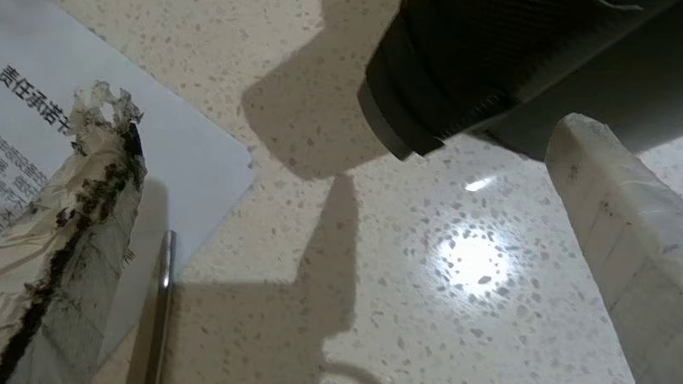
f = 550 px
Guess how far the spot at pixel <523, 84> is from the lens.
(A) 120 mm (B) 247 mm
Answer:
(A) 120 mm
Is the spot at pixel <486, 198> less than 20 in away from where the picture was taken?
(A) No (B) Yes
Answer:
(B) Yes
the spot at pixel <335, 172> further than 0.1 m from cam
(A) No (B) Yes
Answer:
(B) Yes
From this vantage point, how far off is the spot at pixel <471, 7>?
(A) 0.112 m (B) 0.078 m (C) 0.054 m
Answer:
(A) 0.112 m
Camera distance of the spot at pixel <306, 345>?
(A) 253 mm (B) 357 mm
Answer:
(A) 253 mm
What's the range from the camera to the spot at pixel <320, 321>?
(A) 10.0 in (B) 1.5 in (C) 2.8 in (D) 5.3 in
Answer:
(A) 10.0 in
